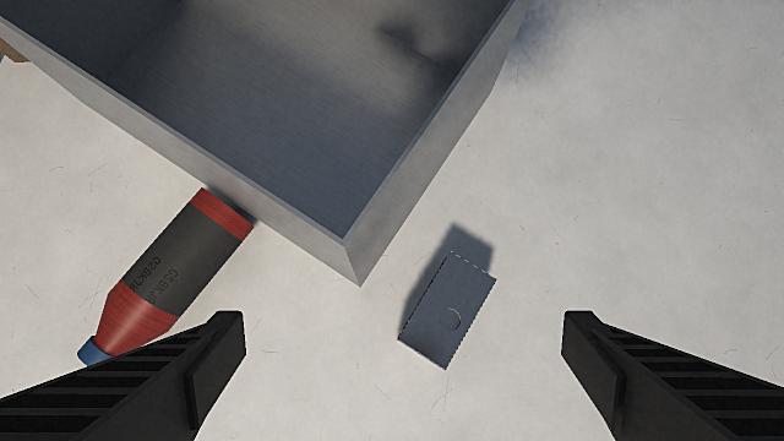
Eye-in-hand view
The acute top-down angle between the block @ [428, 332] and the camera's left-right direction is 58°.
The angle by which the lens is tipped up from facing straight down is 15°.
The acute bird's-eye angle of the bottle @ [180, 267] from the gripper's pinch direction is 54°.
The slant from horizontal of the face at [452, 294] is 0°.
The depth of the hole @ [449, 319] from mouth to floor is 0.6 cm.
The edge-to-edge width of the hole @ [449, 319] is 1.7 cm.
